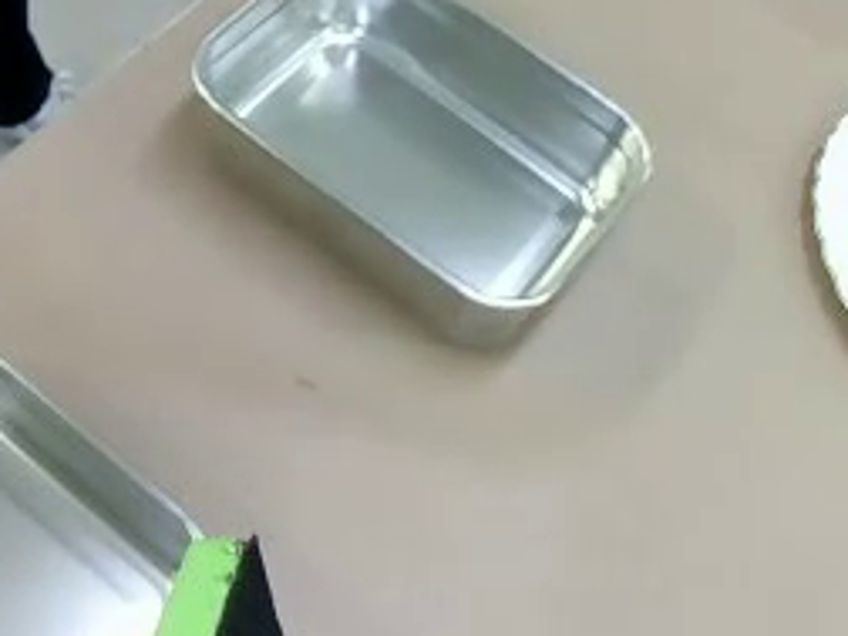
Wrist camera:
Input: Find the depth of the container at pixel x=439, y=153. Give it in inches. Return JSON.
Output: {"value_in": 22}
Input: how long is the container at pixel x=439, y=153 actually, not in the image
Give it in inches. Return JSON.
Output: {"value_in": 7}
